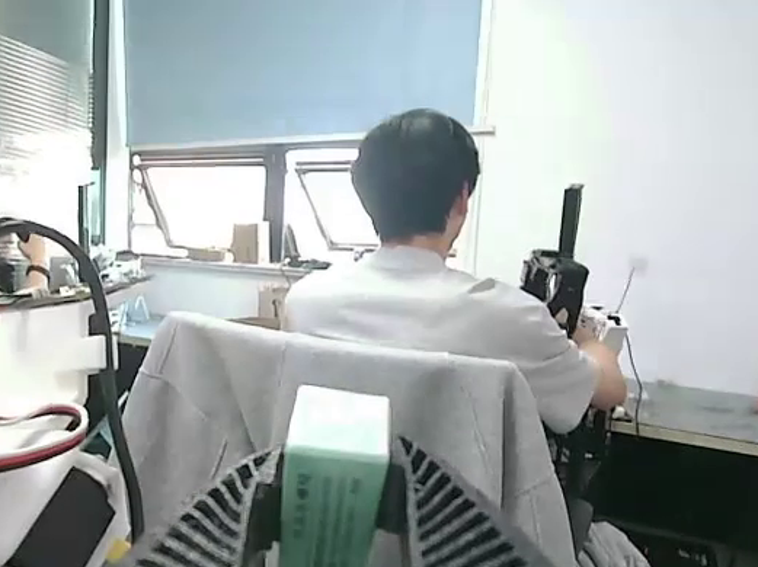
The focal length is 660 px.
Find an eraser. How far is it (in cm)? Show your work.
Position in the image: (328, 532)
Edges: (282, 534), (373, 540)
Apparent span = sqrt((373 - 282)^2 + (540 - 534)^2) = 91 px
Actual span ≈ 1.8 cm
Distance from the camera = focal length * actual span / apparent span = 660 * 1.8 / 91 = 13.1 cm
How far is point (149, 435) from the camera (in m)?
0.80
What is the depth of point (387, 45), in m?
2.22
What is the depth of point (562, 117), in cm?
192.0
